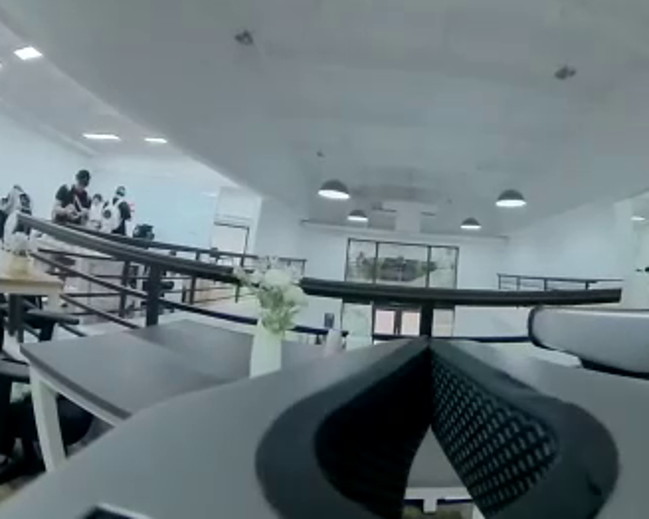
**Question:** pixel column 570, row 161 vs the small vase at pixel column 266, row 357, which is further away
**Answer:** Pixel column 570, row 161

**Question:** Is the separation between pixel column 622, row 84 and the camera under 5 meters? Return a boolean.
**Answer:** True

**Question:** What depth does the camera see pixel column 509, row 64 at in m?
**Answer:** 2.67 meters

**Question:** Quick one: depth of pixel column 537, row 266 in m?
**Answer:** 5.76 meters

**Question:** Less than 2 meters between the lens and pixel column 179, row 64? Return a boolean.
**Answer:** False

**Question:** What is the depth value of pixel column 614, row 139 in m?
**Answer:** 2.72 meters

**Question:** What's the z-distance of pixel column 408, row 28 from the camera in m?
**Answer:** 2.63 meters

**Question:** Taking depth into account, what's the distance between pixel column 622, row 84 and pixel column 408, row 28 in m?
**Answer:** 3.11 meters

